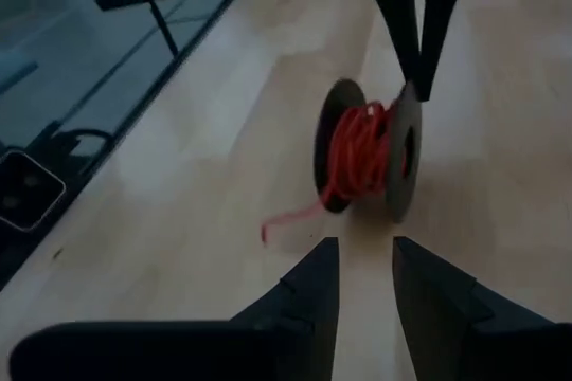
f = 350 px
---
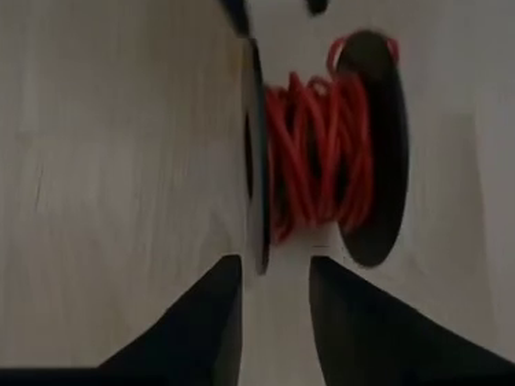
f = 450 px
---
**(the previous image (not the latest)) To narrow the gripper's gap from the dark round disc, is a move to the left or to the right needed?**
right

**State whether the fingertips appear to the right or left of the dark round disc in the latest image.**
left

